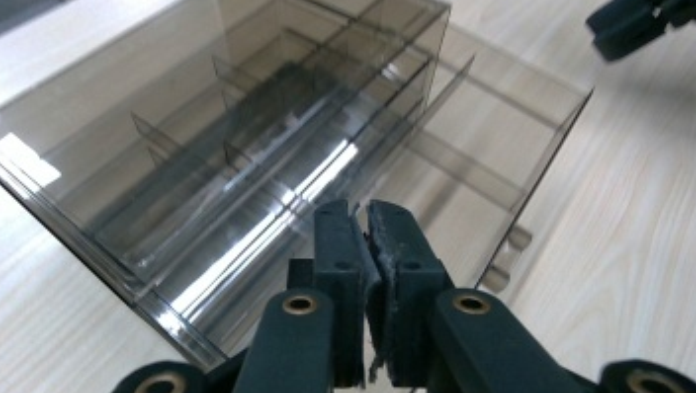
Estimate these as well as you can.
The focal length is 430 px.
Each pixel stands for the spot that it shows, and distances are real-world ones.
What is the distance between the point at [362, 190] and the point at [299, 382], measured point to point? ~254 millimeters
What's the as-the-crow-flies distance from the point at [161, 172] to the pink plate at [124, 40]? There isn't a pink plate in this view.
